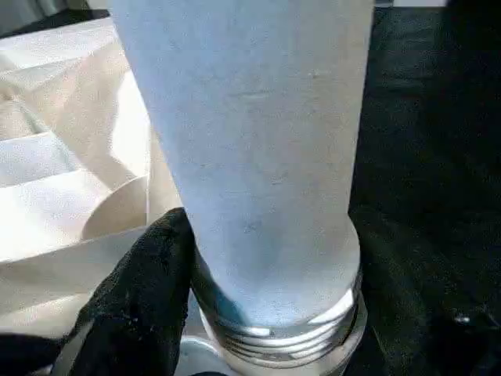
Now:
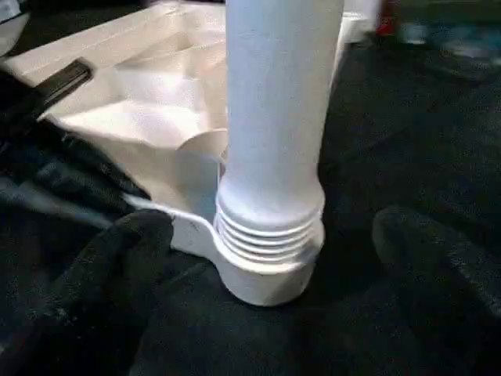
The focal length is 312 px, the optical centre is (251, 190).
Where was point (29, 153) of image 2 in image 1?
out of view
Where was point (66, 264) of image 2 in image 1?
out of view
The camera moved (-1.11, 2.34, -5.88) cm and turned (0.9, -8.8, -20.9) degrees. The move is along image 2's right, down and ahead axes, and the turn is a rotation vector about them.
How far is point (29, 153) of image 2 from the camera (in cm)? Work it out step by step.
Same point in image 1: out of view, so can't triangulate
Depth ≈ 18.5 cm
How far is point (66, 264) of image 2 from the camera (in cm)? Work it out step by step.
Same point in image 1: out of view, so can't triangulate
Depth ≈ 19.9 cm
